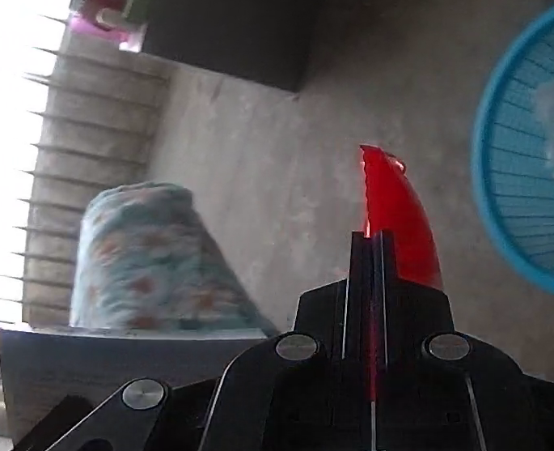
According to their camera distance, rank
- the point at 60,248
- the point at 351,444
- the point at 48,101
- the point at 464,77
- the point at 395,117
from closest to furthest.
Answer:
the point at 351,444 → the point at 464,77 → the point at 395,117 → the point at 48,101 → the point at 60,248

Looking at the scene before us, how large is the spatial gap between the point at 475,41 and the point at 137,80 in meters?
1.921

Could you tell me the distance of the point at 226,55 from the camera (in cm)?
102.7

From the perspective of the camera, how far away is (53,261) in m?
2.456

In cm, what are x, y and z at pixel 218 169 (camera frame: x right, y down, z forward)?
(-17.7, -16.4, 149.2)

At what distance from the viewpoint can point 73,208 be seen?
2.388 meters

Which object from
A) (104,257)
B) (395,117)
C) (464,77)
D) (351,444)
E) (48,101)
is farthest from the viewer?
(48,101)

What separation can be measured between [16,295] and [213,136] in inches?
65.22

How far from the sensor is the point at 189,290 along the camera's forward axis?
0.476m

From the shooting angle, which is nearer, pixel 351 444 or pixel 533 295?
pixel 351 444

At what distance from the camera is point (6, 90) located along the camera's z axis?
2.020 metres

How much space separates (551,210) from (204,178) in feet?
4.226

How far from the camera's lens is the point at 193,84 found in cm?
182.4

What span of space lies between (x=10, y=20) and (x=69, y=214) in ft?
3.209

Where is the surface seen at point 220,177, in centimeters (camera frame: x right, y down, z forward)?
(-16.9, -13.8, 147.2)

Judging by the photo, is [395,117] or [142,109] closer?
[395,117]

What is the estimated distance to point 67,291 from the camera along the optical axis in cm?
254.7

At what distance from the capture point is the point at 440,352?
0.245ft

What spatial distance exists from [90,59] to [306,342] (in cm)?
236.4

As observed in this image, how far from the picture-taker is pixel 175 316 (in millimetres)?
443

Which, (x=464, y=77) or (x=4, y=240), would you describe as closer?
(x=464, y=77)

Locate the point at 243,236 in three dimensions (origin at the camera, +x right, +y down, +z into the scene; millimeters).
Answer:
(-87, 31, 1302)

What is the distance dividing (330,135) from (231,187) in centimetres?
47.9
